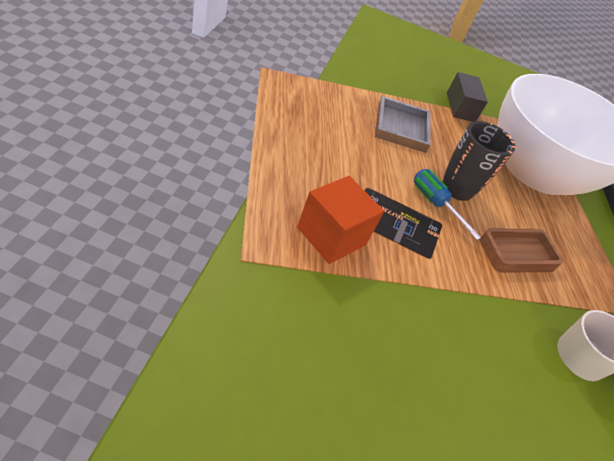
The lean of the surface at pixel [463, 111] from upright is 0 degrees.
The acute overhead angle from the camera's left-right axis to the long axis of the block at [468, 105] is 88 degrees.
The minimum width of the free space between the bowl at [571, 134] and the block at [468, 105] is 25 millimetres.
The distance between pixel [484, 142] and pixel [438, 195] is 80 millimetres.
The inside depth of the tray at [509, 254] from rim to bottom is 10 millimetres.
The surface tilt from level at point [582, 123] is 71 degrees.
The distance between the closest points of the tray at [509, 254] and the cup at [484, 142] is 46 millimetres.
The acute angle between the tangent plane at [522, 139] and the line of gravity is 9 degrees.
